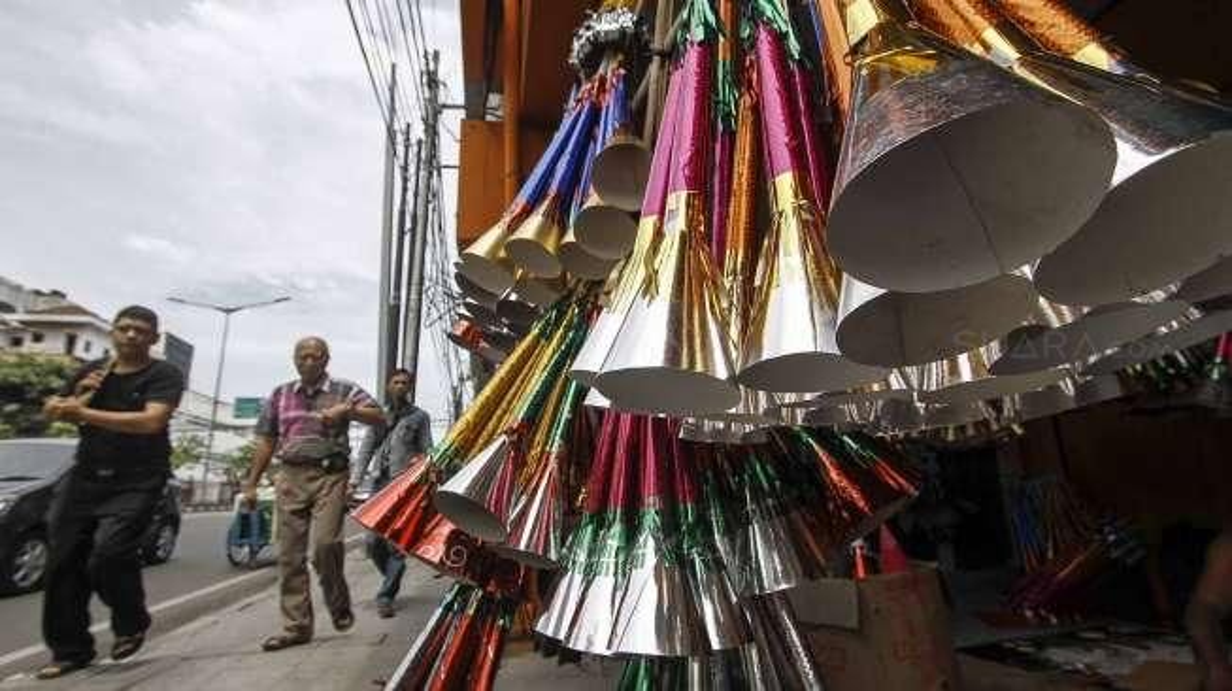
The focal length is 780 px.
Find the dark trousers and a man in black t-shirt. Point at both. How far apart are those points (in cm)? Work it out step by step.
Dark trousers: pixel (97, 557), depth ≈ 311.1 cm
Man in black t-shirt: pixel (110, 491), depth ≈ 320.5 cm
Gap across the image ≈ 24.7 cm
Depth gap = 320.5 - 311.1 = 9.4 cm
Straight-line distance = √(gap across the image² + depth gap²) = √(24.7² + 9.4²) = 26.4 cm
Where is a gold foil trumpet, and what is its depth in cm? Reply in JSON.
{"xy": [791, 255], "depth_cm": 107.1}
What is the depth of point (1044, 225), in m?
0.858
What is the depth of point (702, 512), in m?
1.225
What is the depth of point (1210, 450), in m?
2.960
